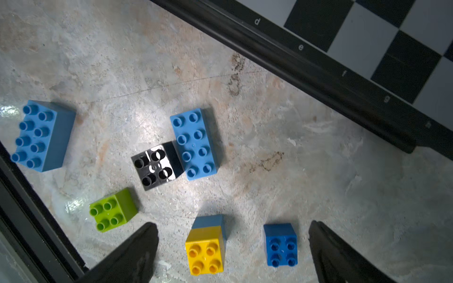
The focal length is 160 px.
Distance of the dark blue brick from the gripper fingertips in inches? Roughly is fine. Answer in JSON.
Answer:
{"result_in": 4}
